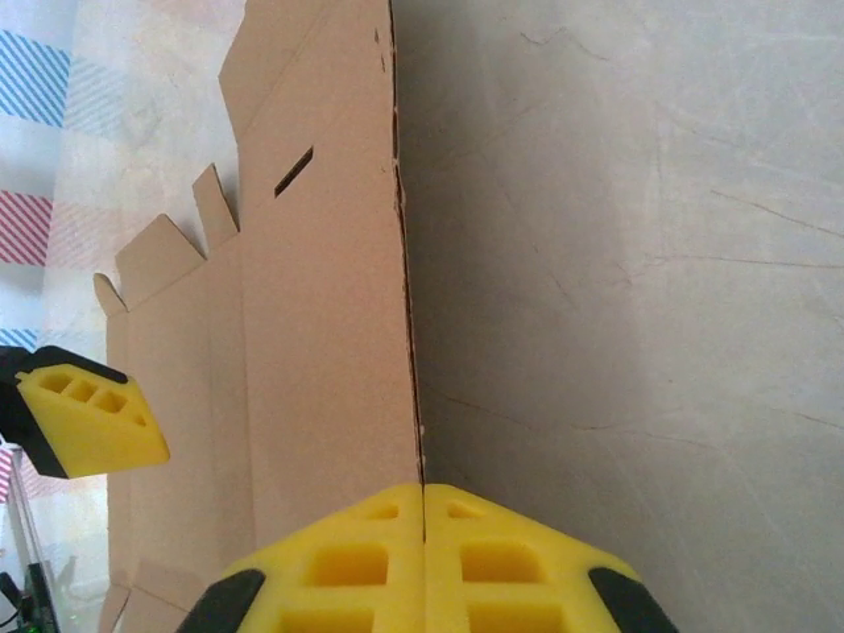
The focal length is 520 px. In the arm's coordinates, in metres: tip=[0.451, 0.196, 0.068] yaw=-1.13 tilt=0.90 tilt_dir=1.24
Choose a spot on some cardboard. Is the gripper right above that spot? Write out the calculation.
Cardboard: at (265, 343)
Spot straight below the gripper: (565, 473)
Error right in the picture ≈ -0.136 m
Error up in the picture ≈ 0.041 m
Picture right, in the arm's axes = (cos(yaw), sin(yaw)) = (cos(-1.13), sin(-1.13)) = (0.427, -0.904)
Picture up, in the arm's axes = (-sin(yaw), cos(yaw)) = (0.904, 0.427)
Move = error right × picture right + error up × picture up = -0.136 × (0.427, -0.904) + 0.041 × (0.904, 0.427) = (-0.021, 0.140) m
Goal = tip + move = (0.451, 0.196) + (-0.021, 0.140) = (0.430, 0.336) m
Distance to move = √((-0.021)² + 0.140²) = 0.142 m
Lined up (within 0.02 m)? 0.142 ≥ 0.02, so no
